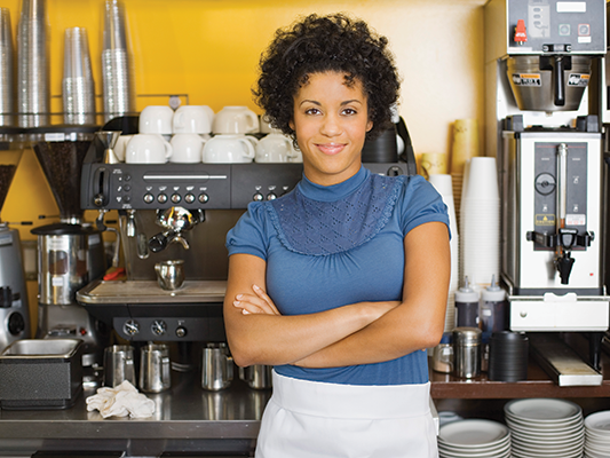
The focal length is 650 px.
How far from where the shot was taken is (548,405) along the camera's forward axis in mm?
2368

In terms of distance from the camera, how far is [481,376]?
7.12ft

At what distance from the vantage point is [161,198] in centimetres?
204

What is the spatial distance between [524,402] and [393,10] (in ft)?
5.34

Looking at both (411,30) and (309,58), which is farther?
(411,30)

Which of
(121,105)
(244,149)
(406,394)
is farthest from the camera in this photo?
(121,105)

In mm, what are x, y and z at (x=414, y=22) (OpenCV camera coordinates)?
(455, -855, 2699)

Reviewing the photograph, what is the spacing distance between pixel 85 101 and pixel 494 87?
5.25ft

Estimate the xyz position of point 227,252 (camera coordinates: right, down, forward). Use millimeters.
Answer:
(-267, 81, 2230)

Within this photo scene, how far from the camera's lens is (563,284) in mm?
2152

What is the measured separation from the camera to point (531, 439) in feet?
7.27

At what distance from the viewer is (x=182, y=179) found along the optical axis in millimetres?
2056

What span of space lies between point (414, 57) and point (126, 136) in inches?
48.8

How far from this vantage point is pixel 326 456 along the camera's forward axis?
1.44 m

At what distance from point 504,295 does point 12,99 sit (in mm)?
2040

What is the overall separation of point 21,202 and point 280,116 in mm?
1664

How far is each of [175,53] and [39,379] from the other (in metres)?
1.44

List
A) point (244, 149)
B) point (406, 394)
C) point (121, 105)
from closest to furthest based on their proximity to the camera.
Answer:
point (406, 394) < point (244, 149) < point (121, 105)

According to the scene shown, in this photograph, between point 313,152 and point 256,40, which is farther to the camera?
point 256,40

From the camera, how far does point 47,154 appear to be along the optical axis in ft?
7.68

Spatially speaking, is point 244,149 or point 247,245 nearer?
point 247,245

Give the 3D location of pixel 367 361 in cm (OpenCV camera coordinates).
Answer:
(13, 28, 139)

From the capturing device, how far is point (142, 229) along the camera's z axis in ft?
7.28
